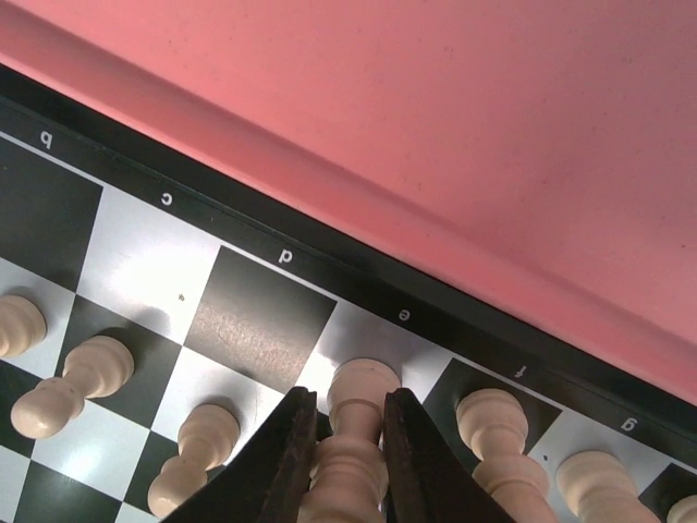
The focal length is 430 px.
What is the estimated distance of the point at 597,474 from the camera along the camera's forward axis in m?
0.104

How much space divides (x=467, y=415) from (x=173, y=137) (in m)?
0.097

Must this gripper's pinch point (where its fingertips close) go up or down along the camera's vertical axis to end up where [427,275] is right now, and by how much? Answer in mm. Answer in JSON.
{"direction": "up", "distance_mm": 30}

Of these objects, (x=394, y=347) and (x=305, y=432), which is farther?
(x=394, y=347)

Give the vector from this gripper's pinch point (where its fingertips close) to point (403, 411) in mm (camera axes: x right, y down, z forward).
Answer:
(9, -7, -18)

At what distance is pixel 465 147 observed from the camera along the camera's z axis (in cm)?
10.3

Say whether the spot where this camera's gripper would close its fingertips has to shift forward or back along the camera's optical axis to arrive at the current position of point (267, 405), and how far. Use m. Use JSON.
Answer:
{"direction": "forward", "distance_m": 0.021}

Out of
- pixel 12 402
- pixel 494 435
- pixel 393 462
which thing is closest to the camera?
pixel 393 462

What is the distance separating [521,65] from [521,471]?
0.087 meters

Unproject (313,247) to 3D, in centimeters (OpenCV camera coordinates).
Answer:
(-0.9, -0.3, 10.1)

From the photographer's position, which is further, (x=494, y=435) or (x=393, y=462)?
(x=494, y=435)

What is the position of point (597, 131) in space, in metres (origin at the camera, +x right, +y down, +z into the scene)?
(0.058, -0.030, 0.099)

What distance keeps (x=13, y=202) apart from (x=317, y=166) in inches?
3.03

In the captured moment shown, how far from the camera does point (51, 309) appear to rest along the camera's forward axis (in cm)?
11.5

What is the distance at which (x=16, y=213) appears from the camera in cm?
10.7

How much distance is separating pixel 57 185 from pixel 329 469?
9.2 centimetres

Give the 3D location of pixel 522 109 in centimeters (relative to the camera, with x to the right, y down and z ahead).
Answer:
(4.1, -3.5, 9.9)

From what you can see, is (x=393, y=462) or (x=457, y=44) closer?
(x=393, y=462)

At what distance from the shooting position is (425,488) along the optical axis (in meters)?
0.054

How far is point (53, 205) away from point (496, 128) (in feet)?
0.361

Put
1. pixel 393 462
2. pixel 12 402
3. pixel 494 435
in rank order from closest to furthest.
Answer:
pixel 393 462 < pixel 494 435 < pixel 12 402

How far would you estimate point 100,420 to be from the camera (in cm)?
12.4

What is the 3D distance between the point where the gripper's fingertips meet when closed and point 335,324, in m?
0.022

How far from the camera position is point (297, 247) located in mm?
102

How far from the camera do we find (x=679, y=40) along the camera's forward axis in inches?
3.61

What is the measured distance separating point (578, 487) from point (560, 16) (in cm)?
11.1

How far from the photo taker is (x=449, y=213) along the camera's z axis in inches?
4.27
